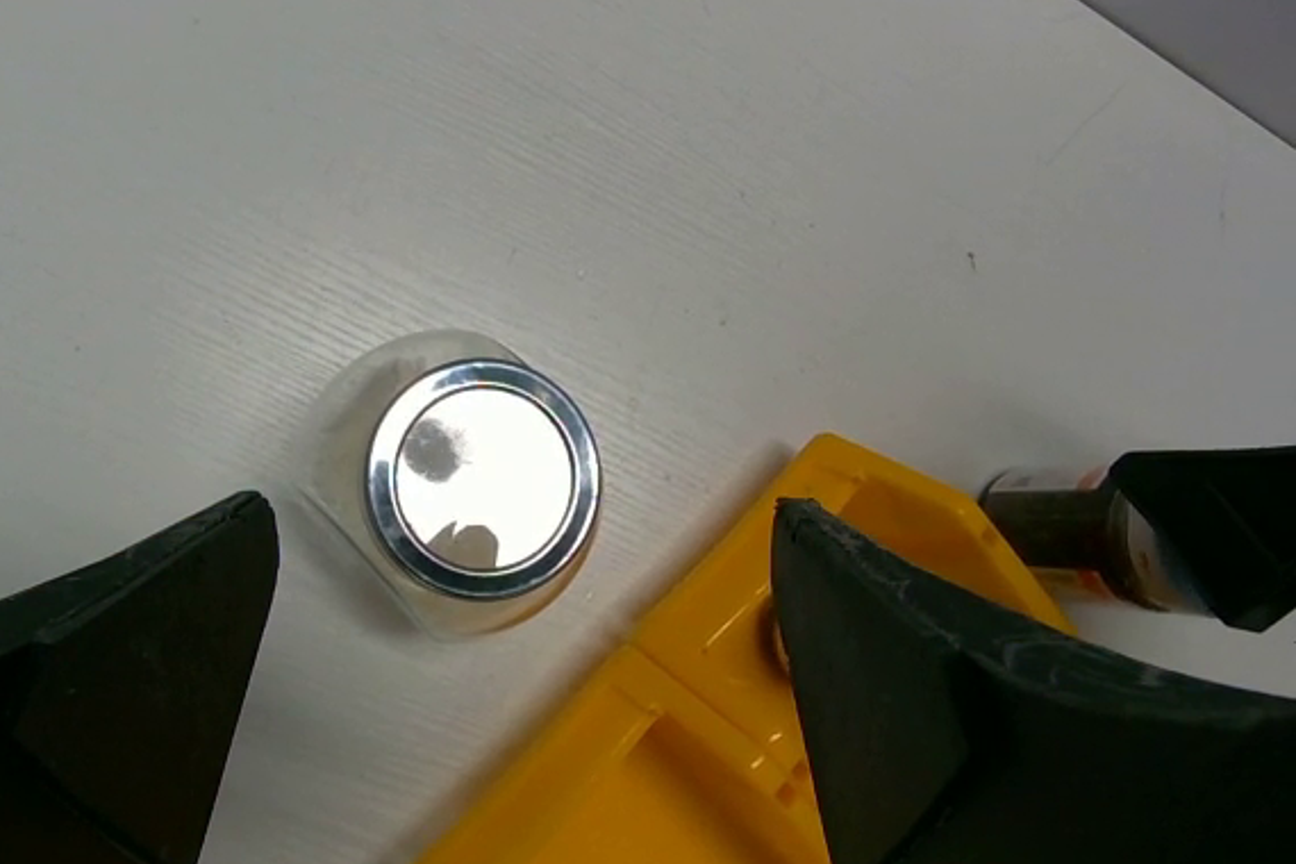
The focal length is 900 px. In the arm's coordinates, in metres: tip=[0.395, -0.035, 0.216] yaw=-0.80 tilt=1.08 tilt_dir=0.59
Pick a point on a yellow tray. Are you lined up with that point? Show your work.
Yellow tray: pixel (655, 826)
Going straight down, the gripper lands at: (416, 534)
Gap right in the picture ≈ 0.116 m
Gap up in the picture ≈ -0.110 m
Picture right, in the arm's axes = (cos(yaw), sin(yaw)) = (cos(-0.80), sin(-0.80)) = (0.697, -0.717)
Picture up, in the arm's axes = (-sin(yaw), cos(yaw)) = (0.717, 0.697)
Move = gap right × picture right + gap up × picture up = 0.116 × (0.697, -0.717) + (-0.110) × (0.717, 0.697) = (0.002, -0.160) m
Target = tip + move = (0.395, -0.035) + (0.002, -0.160) = (0.397, -0.195) m
Length of the move = √(0.002² + (-0.160)²) = 0.160 m
Lined up (within 0.02 m)? 0.160 ≥ 0.02, so no
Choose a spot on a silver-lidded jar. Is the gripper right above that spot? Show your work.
Silver-lidded jar: pixel (455, 462)
Going straight down, the gripper lands at: (416, 534)
Gap right in the picture ≈ 0.010 m
Gap up in the picture ≈ 0.021 m
Picture right, in the arm's axes = (cos(yaw), sin(yaw)) = (cos(-0.80), sin(-0.80)) = (0.697, -0.717)
Picture up, in the arm's axes = (-sin(yaw), cos(yaw)) = (0.717, 0.697)
Move = gap right × picture right + gap up × picture up = 0.010 × (0.697, -0.717) + 0.021 × (0.717, 0.697) = (0.022, 0.007) m
Target = tip + move = (0.395, -0.035) + (0.022, 0.007) = (0.417, -0.028) m
Length of the move = √(0.022² + 0.007²) = 0.023 m
Lined up (within 0.02 m)? 0.023 ≥ 0.02, so no
